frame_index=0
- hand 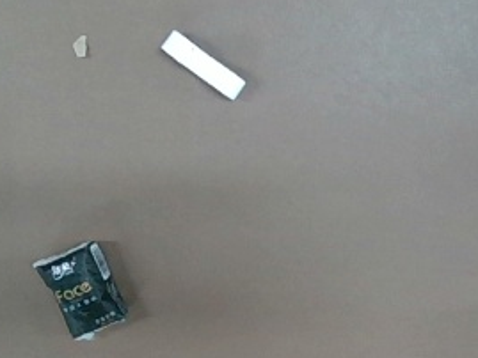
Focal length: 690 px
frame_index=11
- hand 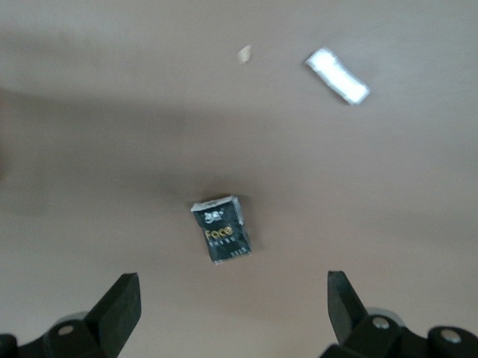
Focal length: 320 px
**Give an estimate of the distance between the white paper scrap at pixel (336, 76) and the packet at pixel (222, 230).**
~20.9 centimetres

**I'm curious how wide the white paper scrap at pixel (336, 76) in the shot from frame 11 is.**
~2.5 centimetres

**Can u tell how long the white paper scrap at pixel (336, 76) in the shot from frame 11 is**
~7.3 centimetres

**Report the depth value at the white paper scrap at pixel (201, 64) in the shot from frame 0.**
~55.2 centimetres

